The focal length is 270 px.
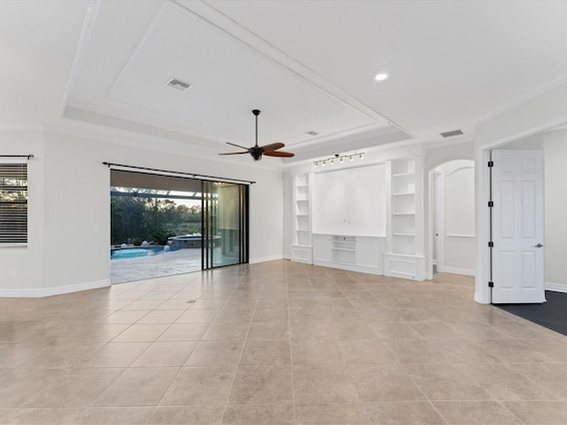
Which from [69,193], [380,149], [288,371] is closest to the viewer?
[288,371]

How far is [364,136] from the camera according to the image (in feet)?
19.5

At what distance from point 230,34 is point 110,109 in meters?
3.21

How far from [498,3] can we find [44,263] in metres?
6.64

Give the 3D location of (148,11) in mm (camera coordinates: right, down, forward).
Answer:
(-1149, -1713, 2334)

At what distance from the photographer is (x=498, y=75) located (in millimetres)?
2970

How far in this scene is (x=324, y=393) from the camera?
2060mm

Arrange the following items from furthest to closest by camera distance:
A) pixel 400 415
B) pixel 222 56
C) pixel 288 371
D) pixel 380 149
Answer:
pixel 380 149 → pixel 222 56 → pixel 288 371 → pixel 400 415

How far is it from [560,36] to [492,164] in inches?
87.6

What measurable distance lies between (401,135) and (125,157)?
560 cm

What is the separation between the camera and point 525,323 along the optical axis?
3.38 m

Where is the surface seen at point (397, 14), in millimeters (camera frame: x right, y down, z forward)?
(893, -1544, 2091)

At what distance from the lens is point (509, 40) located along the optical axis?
237cm

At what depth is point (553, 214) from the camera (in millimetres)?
4958

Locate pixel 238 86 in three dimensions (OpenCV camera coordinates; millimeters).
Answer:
(-614, -1719, 3702)

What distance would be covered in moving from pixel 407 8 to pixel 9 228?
647 centimetres

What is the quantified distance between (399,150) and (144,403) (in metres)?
6.10

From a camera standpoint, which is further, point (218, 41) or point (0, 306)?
point (0, 306)

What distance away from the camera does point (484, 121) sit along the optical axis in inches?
164

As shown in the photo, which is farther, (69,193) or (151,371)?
(69,193)

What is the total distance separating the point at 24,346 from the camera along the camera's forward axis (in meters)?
2.87

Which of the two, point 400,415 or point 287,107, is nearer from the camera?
point 400,415

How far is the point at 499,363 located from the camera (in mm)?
2437
